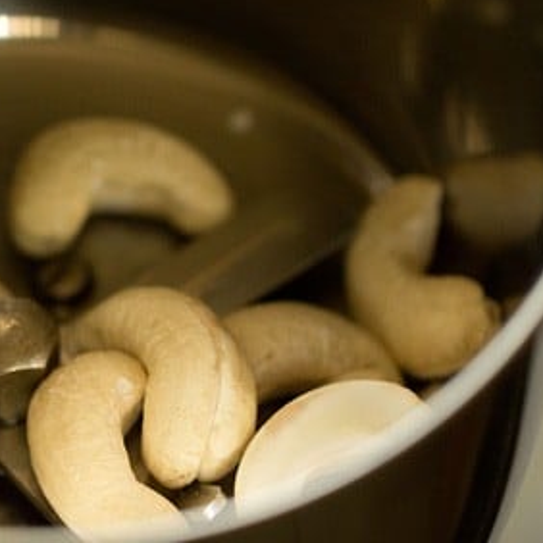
> At what distance from the camera does the curved cashew nut at [110, 181] appear?
A: 354mm
B: 174mm
A
> What is the depth value of the point at [324, 104]?
A: 375mm
B: 550mm
C: 808mm
D: 255mm
A
> At what distance from the camera does the point at [414, 253] appear?
A: 343mm
B: 493mm
A
> Tell me how far into the scene the point at [332, 39] sits, measured from the camera.
A: 823mm
B: 250mm
C: 372mm
D: 553mm
C
> Looking at this photo, what's the depth of the point at [453, 104]?
A: 357mm
B: 122mm
C: 209mm
D: 72mm
A
> Calculate the distance from the point at [332, 39] to the curved cashew nut at [110, 181].
A: 164mm
B: 40mm
C: 81mm
B
